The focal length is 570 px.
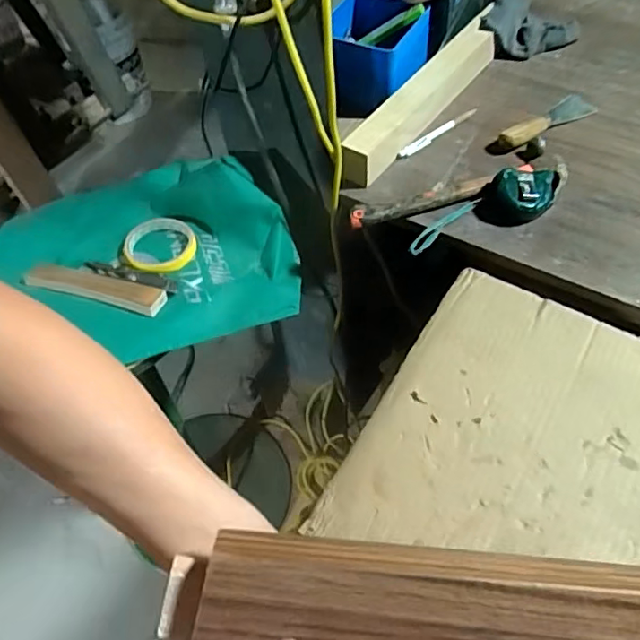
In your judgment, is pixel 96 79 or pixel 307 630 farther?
pixel 96 79

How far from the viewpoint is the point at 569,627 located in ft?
1.030

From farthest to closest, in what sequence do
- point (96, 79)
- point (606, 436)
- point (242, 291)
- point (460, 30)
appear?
point (96, 79), point (460, 30), point (242, 291), point (606, 436)

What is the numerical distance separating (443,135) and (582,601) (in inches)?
23.97

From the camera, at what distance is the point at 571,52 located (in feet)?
2.844

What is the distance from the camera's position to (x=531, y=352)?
585 millimetres

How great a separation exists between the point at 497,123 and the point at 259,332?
946 mm

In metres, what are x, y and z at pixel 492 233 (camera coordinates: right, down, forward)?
(0.202, -0.101, 0.663)

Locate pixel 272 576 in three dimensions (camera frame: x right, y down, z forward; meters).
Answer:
(-0.026, 0.137, 0.303)

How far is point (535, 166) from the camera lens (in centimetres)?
69.0

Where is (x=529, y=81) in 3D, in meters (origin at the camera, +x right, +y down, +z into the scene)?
(0.308, -0.351, 0.834)

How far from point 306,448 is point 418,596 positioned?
3.573 ft

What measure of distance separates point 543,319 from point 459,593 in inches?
14.65

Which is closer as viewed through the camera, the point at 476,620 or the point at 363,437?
the point at 476,620

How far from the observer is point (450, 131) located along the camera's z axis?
2.532ft

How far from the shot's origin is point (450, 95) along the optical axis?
2.599ft

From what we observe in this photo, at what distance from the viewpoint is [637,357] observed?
57.4 cm

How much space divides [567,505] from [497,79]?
2.055ft

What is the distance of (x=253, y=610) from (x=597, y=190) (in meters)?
0.621

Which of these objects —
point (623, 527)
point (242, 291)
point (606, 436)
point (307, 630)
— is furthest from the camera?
point (242, 291)

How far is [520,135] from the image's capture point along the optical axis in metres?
0.726

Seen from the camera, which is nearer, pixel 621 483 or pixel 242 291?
pixel 621 483

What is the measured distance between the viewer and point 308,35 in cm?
66.2
